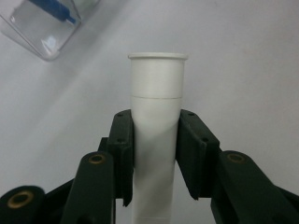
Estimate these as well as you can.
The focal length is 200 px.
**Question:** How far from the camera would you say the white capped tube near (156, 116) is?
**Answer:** About 2.9in

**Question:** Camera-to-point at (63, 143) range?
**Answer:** About 5.8in

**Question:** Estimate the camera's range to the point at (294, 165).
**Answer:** About 5.9in

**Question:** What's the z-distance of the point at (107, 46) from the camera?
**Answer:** About 6.5in

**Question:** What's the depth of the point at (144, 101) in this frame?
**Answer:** About 2.9in

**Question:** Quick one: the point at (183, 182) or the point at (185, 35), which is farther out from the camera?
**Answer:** The point at (185, 35)

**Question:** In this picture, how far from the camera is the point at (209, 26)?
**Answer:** About 6.7in

